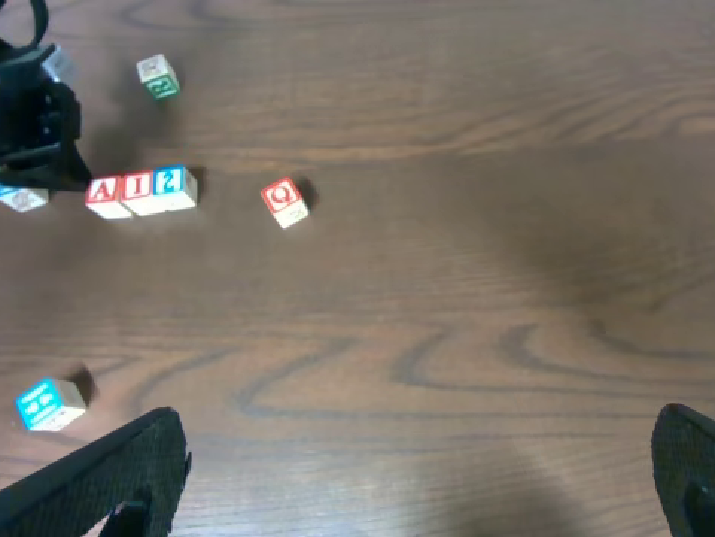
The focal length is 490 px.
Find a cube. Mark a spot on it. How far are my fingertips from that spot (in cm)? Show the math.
Where the fingertips would meet: pixel (410, 444), depth ≈ 9.5 cm
Cube: pixel (49, 403), depth ≈ 38.7 cm
Ahead = object depth - fingertip depth = 38.7 - 9.5 = 29.2 cm
Right of the fingertips ≈ -29.2 cm
Down from the fingertips ≈ 7.6 cm
Distance = √(ahead² + right² + down²) = √(29.2² + (-29.2)² + 7.6²) = 42.0 cm
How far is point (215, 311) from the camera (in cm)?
44.1
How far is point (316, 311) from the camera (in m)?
0.435
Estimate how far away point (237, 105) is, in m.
0.524
